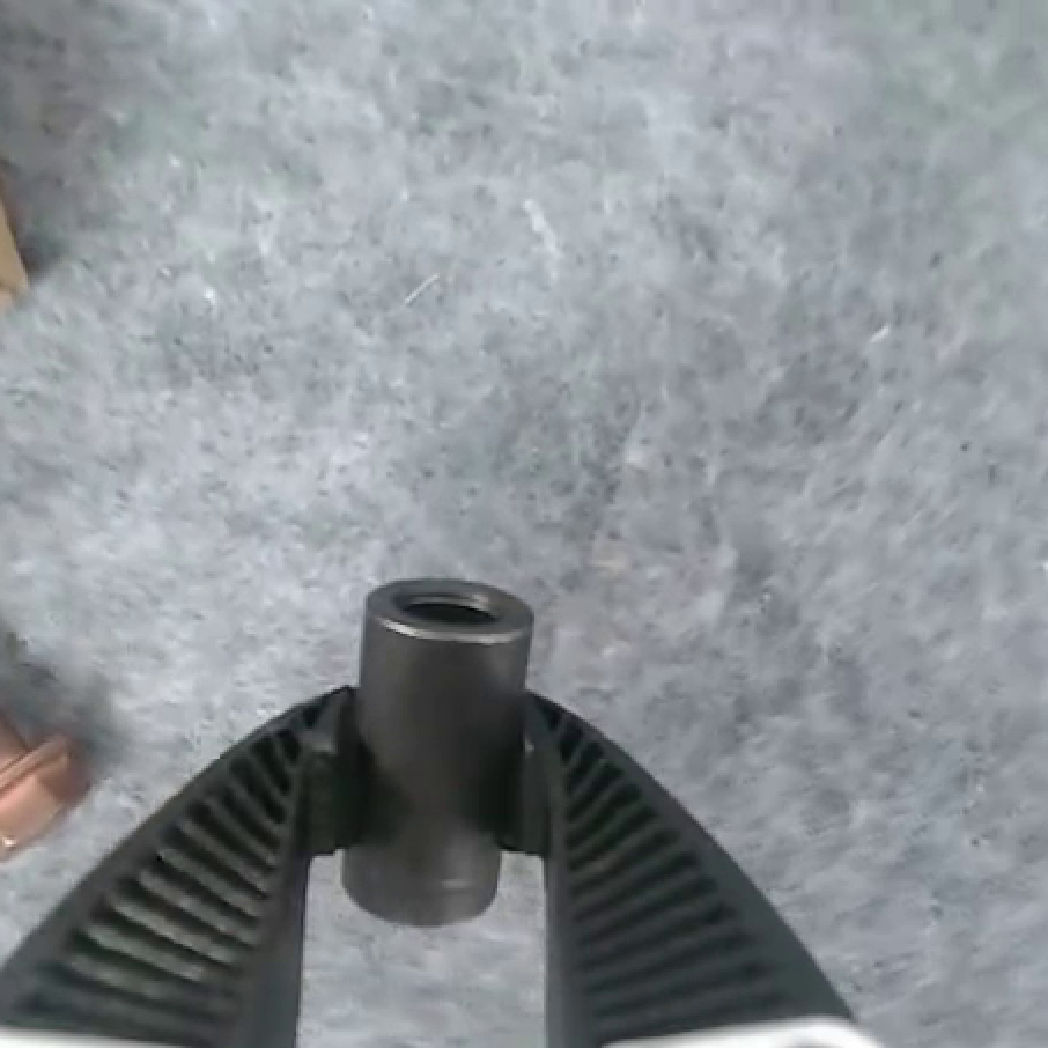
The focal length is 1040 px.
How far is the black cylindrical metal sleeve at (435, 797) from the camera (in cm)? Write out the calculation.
True span ≈ 4.1 cm
Endpoints: (424, 927), (456, 581)
Apparent span = √((456 - 424)² + (927 - 581)²) = 347 px
Depth = focal length × true span / apparent span = 1040 × 4.1 / 347 = 12.3 cm
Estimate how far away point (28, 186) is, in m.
0.148
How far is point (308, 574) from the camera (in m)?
0.152
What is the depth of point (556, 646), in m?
0.152
